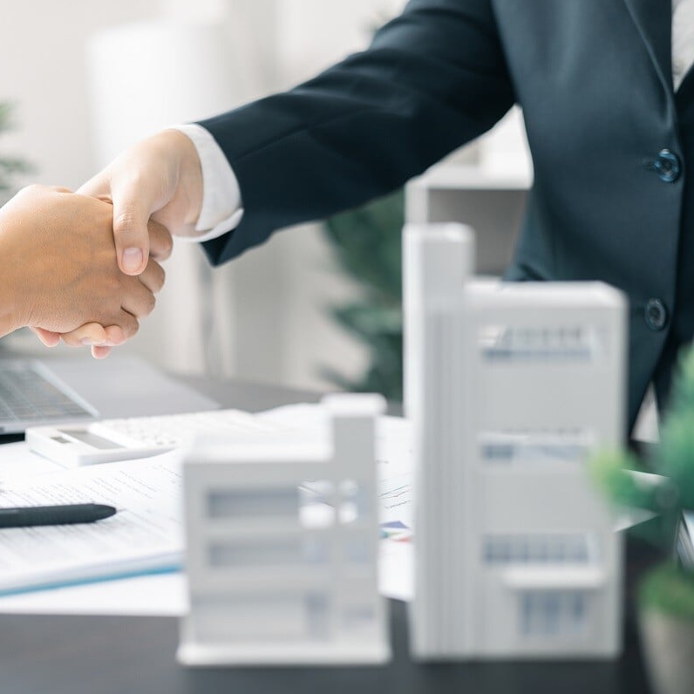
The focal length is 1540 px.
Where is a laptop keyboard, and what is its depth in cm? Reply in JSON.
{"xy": [5, 396], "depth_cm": 107.6}
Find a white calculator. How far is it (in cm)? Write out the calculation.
Position in the image: (137, 436)
Opposite edges: (29, 446), (277, 427)
Span in the image = √((277 - 29)² + (446 - 427)²) = 249 px
True span ≈ 15.2 cm
Distance from the camera = focal length · true span / span in the image = 1540 · 15.2 / 249 = 94.0 cm
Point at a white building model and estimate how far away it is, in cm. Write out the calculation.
Position in the image: (510, 457)
Opposite edges: (466, 227), (526, 655)
Span in the image = √((526 - 466)² + (655 - 227)²) = 432 px
True span ≈ 16.9 cm
Distance from the camera = focal length · true span / span in the image = 1540 · 16.9 / 432 = 60.2 cm
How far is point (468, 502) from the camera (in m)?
0.60
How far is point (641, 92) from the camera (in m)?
0.99
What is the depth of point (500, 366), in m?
0.60
